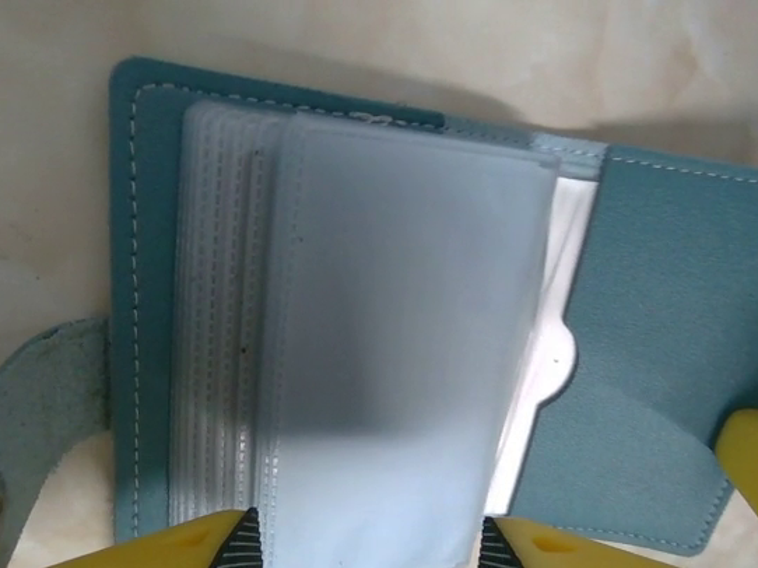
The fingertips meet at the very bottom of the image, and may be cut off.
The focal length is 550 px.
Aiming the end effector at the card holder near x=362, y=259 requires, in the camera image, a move up.
